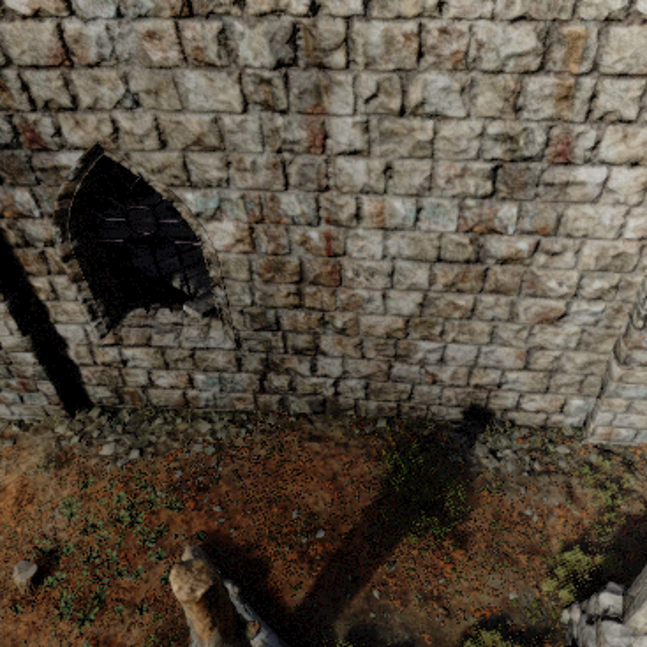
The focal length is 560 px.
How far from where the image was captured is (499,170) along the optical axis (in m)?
5.75

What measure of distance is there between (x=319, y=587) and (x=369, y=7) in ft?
22.1

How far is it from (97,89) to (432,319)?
15.8 ft

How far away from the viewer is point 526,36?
473 centimetres

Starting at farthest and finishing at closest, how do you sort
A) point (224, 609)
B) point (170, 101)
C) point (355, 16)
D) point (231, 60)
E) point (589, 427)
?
point (589, 427), point (170, 101), point (231, 60), point (355, 16), point (224, 609)

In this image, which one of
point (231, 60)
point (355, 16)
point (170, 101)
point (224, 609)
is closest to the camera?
point (224, 609)

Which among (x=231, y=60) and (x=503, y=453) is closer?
(x=231, y=60)

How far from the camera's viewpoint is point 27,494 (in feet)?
29.2

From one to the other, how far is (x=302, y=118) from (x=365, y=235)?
63.7 inches

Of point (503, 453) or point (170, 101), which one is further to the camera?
point (503, 453)

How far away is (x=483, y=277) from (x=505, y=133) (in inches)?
77.3

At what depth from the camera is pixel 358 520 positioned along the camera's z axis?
8.09 metres

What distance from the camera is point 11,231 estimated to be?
7.26 meters

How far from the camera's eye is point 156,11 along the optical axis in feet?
16.5

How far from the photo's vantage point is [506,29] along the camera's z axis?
4710mm

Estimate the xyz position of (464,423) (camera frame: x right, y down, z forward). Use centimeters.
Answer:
(224, 153, 897)

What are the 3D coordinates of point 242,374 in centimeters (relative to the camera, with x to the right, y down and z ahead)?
(-122, 73, 890)

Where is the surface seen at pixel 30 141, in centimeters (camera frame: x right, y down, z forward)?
(-323, -204, 625)

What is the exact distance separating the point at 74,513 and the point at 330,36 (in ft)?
24.1

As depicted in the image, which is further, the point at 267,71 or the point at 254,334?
the point at 254,334

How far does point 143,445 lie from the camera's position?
9299mm

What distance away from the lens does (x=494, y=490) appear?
8.06m

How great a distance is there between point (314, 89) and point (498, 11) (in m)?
1.84
